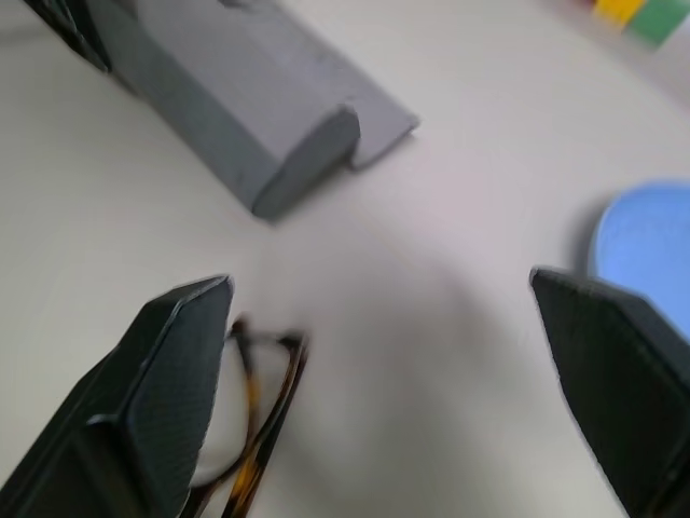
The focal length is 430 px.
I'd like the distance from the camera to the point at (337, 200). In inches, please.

The depth is 8.3 in.

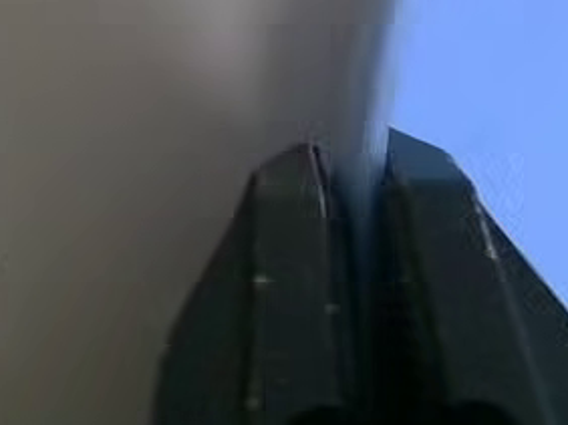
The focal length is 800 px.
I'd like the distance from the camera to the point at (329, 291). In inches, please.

The depth is 2.7 in.

